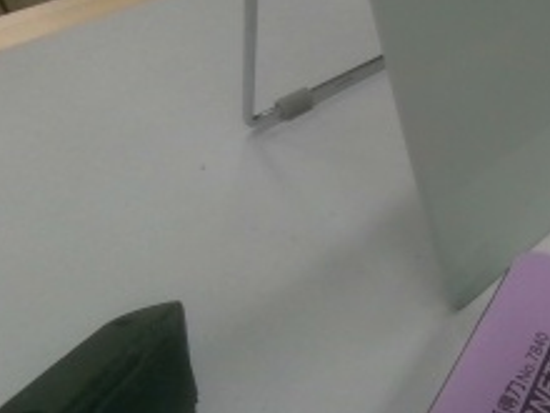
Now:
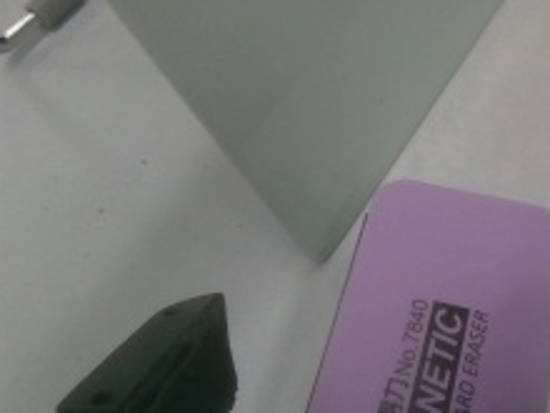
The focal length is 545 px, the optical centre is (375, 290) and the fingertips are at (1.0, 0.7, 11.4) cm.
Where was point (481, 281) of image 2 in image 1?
out of view
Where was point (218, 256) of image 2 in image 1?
[375, 289]
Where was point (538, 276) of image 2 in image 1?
out of view
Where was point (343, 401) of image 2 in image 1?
[471, 389]
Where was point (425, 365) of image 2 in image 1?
[541, 378]
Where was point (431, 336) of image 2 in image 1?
[548, 359]
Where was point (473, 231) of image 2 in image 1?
out of view
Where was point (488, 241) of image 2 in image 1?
out of view
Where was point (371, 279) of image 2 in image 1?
[505, 311]
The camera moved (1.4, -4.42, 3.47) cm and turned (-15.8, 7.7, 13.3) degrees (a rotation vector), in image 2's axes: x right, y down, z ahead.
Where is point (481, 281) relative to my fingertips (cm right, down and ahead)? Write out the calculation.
In image 1: out of view, so can't triangulate
Depth by eye ~ 13.3 cm
Right of the camera = (x - centre x) * depth / focal length = (481 - 375) * 13.3 / 545 = 2.6 cm
Down from the camera = (y - centre y) * depth / focal length = (281 - 290) * 13.3 / 545 = -0.2 cm
Offset = (right, down, depth) - fingertips = (2.6, -0.2, 13.3) - (1.0, 0.7, 11.4) = (1.6, -0.9, 1.9) cm
Would the fingertips close on that exact spot? no
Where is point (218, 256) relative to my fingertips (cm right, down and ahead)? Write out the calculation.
In image 1: (375, 289)
Lens distortion: small
Corrected for the turn = (375, 289) rotated by (15.8, -7.7, -13.3) degrees = (282, 144)
Shift in y = 144 - 256 = -112 px
Pixels from centre = 144 - 290 = -146 px
Depth = (focal length * move down - pixels from centre * move ahead) / shift = (545 * (-4.42) - (-146) * 3.47) / (-112) = (-2408.9 - (-506.62)) / (-112) = -1902.28 / (-112) = 17.0 cm
Right of the camera = (x - centre x) * depth / focal length = (218 - 375) * 17.0 / 545 = -4.9 cm
Down from the camera = (y - centre y) * depth / focal length = (256 - 290) * 17.0 / 545 = -1.1 cm
Offset = (right, down, depth) - fingertips = (-4.9, -1.1, 17.0) - (1.0, 0.7, 11.4) = (-5.9, -1.8, 5.6) cm
Would the fingertips close on that exact spot? no
